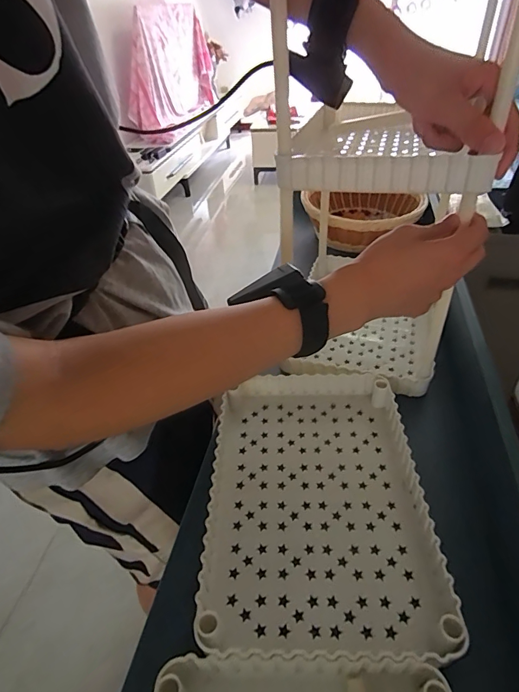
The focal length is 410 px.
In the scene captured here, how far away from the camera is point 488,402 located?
40.1cm

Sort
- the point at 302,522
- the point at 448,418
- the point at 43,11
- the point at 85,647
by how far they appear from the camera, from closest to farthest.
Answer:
the point at 43,11 < the point at 302,522 < the point at 448,418 < the point at 85,647

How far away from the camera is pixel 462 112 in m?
0.33

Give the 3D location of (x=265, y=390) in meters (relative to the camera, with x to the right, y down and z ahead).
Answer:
(0.008, 0.056, 0.517)

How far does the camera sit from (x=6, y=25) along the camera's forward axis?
19.8 centimetres

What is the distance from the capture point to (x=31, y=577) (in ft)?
3.90

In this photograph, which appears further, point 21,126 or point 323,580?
point 323,580

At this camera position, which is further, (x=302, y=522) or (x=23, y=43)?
(x=302, y=522)

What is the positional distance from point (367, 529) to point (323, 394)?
176 mm

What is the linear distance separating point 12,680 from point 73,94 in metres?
1.35

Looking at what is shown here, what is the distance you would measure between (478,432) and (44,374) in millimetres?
399

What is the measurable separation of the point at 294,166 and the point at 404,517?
0.35 meters

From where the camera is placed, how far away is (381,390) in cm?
48.7

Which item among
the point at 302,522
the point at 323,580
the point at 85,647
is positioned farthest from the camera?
the point at 85,647

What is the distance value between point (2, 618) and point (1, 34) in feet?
4.59

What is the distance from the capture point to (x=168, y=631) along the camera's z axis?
1.083 feet

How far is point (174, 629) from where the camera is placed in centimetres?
33.3

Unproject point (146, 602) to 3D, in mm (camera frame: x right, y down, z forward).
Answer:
(-206, 469, 749)

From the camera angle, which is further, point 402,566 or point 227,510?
point 227,510

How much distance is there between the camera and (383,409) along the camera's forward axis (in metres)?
0.49

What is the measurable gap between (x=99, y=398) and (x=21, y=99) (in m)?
0.17

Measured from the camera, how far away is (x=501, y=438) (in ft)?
1.20

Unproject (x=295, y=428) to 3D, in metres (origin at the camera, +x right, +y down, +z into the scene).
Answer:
(0.042, 0.097, 0.483)
